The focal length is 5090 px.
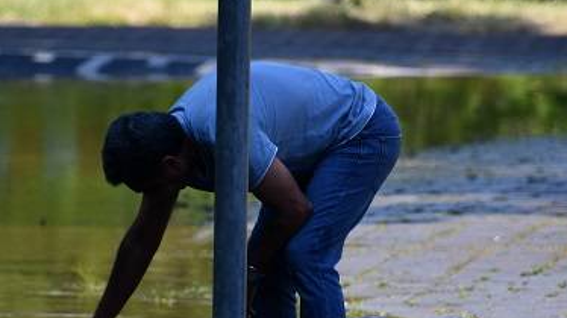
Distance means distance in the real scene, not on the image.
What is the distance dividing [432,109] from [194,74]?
6.97 meters

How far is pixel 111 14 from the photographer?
61.2 meters

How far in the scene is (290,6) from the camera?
62.4 m

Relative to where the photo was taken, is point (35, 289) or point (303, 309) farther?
point (35, 289)

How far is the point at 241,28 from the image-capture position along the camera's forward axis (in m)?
12.3

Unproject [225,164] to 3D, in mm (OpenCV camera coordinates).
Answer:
(-143, 13, 12468)

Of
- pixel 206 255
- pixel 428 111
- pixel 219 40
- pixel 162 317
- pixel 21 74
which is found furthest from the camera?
pixel 21 74

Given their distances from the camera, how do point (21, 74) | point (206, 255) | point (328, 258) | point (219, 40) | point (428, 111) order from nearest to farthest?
point (219, 40) → point (328, 258) → point (206, 255) → point (428, 111) → point (21, 74)

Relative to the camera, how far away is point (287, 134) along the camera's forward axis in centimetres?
1488

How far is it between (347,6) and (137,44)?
8.49m

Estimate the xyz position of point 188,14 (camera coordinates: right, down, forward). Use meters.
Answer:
(-1.14, -1.74, 61.19)

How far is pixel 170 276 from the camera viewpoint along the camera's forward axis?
74.8 feet

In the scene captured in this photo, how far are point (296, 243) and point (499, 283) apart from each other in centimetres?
650

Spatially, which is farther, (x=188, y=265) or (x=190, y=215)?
(x=190, y=215)

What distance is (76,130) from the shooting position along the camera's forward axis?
122ft

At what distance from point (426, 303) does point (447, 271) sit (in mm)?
1884

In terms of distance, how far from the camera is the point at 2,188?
98.0 feet

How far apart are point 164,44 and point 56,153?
64.4 feet

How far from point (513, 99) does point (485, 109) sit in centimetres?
228

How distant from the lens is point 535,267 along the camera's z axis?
885 inches

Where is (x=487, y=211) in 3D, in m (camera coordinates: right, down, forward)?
(1.07, 0.28, 26.82)

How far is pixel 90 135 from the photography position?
36.5 meters

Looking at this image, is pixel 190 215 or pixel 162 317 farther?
pixel 190 215
